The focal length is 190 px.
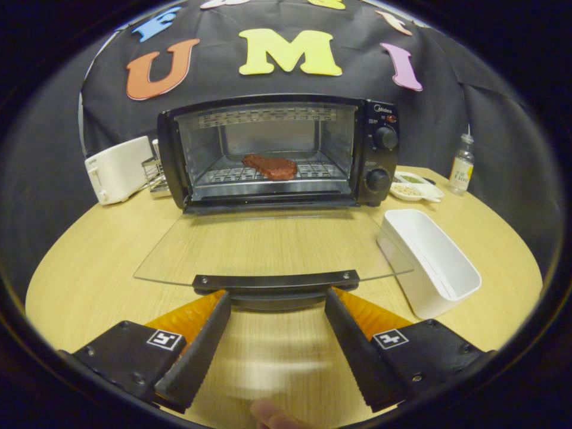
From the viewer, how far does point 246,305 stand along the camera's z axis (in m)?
0.141

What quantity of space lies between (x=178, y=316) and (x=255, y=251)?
14.3cm

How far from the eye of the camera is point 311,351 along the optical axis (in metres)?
0.116

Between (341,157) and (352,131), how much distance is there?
6.6 centimetres

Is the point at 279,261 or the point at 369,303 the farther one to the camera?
the point at 279,261

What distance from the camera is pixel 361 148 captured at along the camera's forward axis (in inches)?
9.60

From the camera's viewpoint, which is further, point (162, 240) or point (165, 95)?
point (165, 95)

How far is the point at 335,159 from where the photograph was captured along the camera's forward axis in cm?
33.2

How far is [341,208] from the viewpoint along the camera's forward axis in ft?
0.942

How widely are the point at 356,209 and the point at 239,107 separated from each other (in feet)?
0.840

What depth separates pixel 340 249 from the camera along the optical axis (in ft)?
0.751

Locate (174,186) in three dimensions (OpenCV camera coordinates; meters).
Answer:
(-0.167, -0.049, 0.252)

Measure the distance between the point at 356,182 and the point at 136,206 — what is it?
0.458 m

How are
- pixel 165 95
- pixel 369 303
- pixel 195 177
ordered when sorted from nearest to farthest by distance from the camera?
pixel 369 303, pixel 195 177, pixel 165 95

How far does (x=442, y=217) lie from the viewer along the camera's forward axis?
289 mm

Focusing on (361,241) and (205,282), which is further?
(361,241)

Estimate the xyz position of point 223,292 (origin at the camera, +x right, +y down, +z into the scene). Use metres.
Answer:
(-0.049, 0.071, 0.134)

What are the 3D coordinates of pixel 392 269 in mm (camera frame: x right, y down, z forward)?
(126, 73, 191)

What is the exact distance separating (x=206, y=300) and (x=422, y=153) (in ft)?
3.066

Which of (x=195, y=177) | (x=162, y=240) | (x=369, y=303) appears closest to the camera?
(x=369, y=303)

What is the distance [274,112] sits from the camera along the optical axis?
9.42 inches

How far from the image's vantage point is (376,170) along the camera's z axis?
25.6 cm

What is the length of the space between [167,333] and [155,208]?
35.5cm
